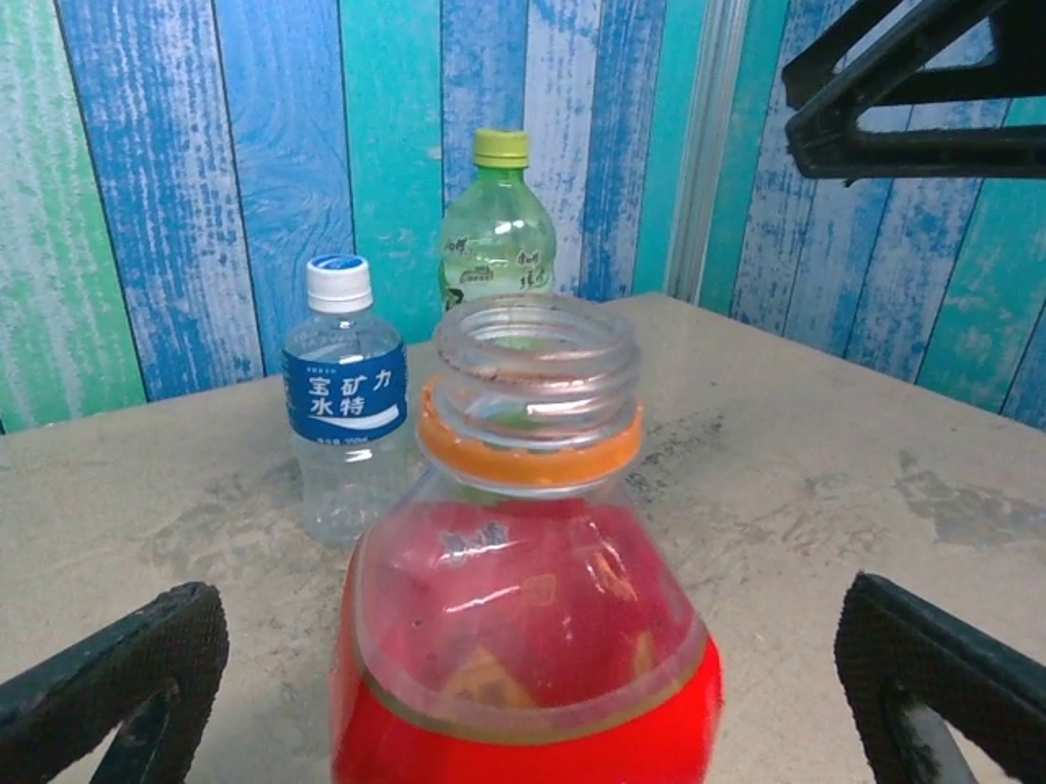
Q1. If the hand sits mid-frame, which side of it, right or left, has more room to spare because of the cap seen at (335, 278)?
A1. right

Q2. Reading the scene left to right like a line of text, which comes first, the cap seen at (335, 278) or the green bottle seen at (499, 232)?
A2. the cap

